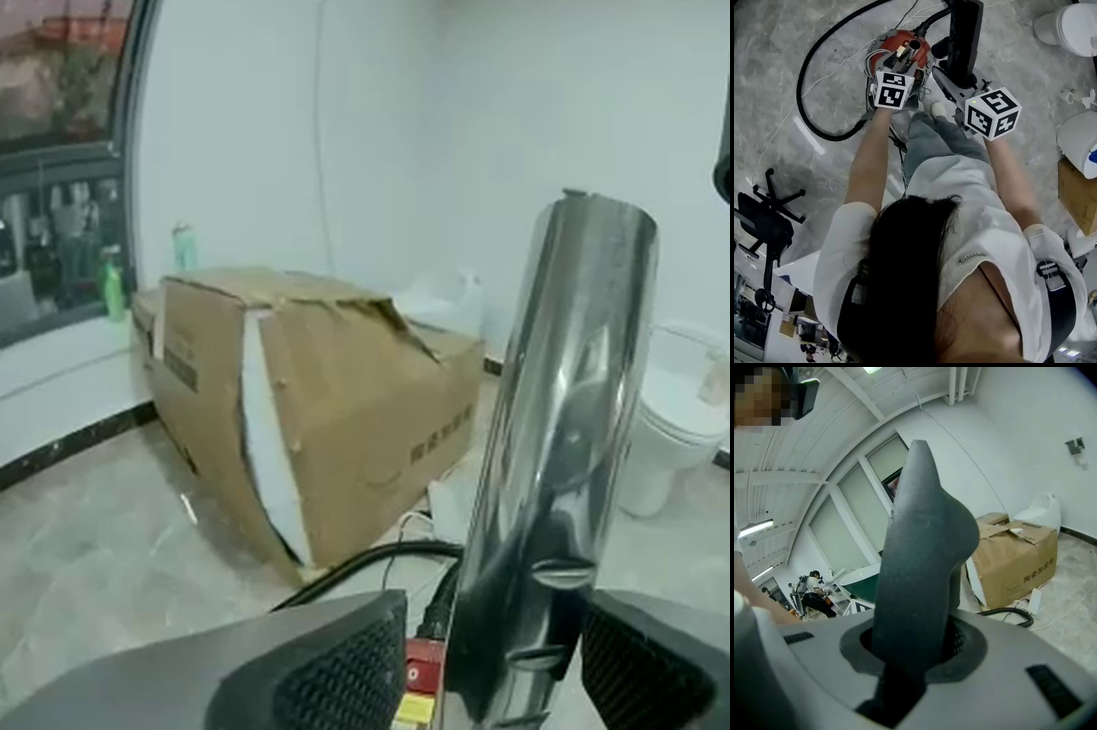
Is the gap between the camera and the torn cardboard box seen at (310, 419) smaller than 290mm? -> no
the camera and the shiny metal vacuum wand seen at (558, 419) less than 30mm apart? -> no
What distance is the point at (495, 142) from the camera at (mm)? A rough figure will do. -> 1584
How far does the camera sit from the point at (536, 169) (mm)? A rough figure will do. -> 1467
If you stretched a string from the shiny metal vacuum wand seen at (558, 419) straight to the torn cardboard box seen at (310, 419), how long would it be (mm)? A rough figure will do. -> 576
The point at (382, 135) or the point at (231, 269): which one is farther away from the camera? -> point at (382, 135)
